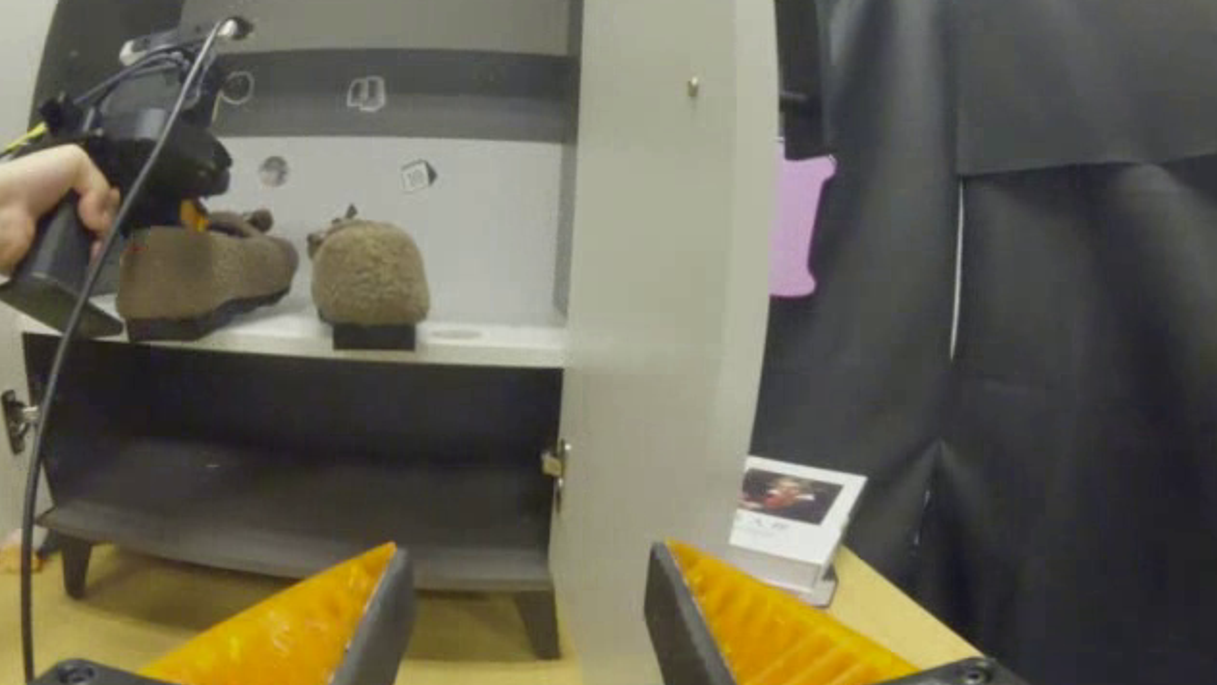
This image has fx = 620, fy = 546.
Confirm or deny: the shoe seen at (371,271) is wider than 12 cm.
no

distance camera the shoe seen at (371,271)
roughly 36.1 cm

